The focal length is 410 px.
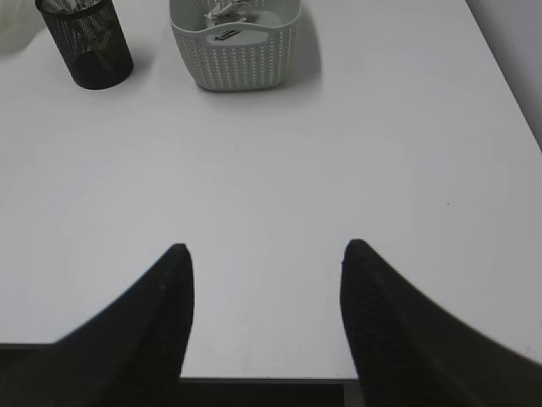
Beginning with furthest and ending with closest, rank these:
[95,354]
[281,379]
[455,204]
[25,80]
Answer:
[25,80], [455,204], [281,379], [95,354]

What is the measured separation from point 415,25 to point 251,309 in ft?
1.486

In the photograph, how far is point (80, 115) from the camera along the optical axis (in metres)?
0.486

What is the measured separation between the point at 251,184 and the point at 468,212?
20.7cm

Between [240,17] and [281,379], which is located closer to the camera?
[281,379]

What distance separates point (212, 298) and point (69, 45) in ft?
1.097

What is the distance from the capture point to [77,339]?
2.90 inches

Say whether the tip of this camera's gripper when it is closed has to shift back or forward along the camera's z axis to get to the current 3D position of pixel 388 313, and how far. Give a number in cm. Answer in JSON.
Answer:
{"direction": "back", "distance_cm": 3.8}

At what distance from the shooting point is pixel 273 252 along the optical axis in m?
0.369

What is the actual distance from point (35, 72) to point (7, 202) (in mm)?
208

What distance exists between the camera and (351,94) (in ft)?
1.625

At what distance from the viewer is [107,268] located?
1.197ft

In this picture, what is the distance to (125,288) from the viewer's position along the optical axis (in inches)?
13.90

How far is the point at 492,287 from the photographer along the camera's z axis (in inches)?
13.61

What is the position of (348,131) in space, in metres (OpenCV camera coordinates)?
(0.083, -0.063, 0.459)

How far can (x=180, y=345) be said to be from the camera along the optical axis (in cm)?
10.8

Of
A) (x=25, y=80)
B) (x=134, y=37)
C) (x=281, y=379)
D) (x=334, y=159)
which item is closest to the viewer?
(x=281, y=379)

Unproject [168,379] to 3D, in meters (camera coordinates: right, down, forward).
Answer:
(-0.024, 0.045, 0.098)

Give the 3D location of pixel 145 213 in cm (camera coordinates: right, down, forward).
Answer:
(-12.2, 2.4, 39.8)

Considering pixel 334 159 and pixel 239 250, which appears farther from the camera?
pixel 334 159

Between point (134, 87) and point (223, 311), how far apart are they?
0.314 metres

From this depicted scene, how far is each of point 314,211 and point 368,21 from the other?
333mm

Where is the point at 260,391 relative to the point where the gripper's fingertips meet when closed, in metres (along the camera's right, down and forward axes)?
(-0.008, 0.128, 0.195)

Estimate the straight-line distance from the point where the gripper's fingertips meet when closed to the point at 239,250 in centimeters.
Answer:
25.4

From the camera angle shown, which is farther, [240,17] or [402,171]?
[240,17]

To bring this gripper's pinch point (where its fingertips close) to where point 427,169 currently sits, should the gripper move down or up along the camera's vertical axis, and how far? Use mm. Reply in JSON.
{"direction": "up", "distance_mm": 45}

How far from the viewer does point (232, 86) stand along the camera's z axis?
49.2cm
